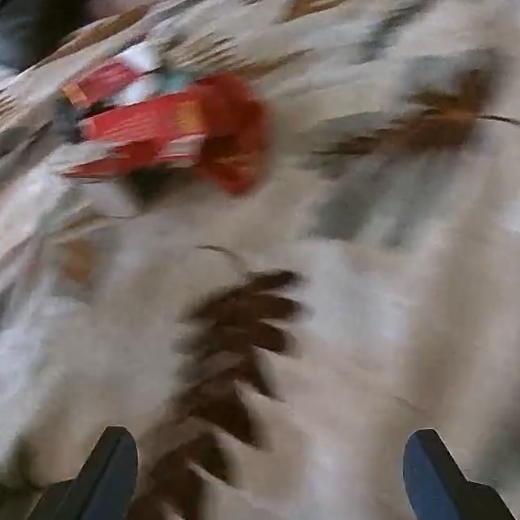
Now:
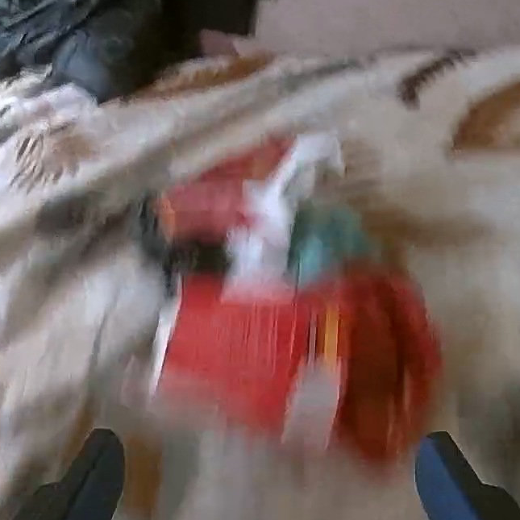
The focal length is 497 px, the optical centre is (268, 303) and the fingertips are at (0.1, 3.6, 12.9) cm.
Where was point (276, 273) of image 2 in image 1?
[153, 93]
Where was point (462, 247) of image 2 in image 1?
[287, 64]
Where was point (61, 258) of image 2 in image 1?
[5, 168]
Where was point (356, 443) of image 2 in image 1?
[222, 181]
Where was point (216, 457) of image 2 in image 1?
[131, 233]
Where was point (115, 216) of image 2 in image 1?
[42, 127]
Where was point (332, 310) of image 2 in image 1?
[189, 100]
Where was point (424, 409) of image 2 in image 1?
[266, 154]
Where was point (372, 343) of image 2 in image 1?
[221, 118]
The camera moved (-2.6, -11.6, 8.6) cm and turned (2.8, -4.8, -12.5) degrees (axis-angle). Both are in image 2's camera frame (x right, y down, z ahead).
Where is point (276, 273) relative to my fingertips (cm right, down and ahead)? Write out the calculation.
Match in image 1: (153, 93)
Lens distortion: too large to triangulate
Estimated depth ≈ 22.5 cm
Right of the camera = (x − centre x) × depth ÷ focal length = (276 − 268) × 22.5 ÷ 497 = 0.4 cm
Down from the camera = (y − centre y) × depth ÷ focal length = (273 − 303) × 22.5 ÷ 497 = -1.4 cm
Offset = (right, down, depth) − fingertips = (0.4, -1.4, 22.5) − (0.1, 3.6, 12.9) = (0.3, -5.0, 9.6) cm
Between the fingers? no
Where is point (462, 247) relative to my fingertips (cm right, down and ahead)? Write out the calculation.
Match in image 1: (287, 64)
Lens distortion: too large to triangulate
Estimated depth ≈ 25.6 cm
Right of the camera ≈ 10.6 cm
Down from the camera ≈ -3.1 cm
Offset = (right, down, depth) − fingertips = (10.6, -3.1, 25.6) − (0.1, 3.6, 12.9) = (10.5, -6.7, 12.7) cm
Between the fingers? no
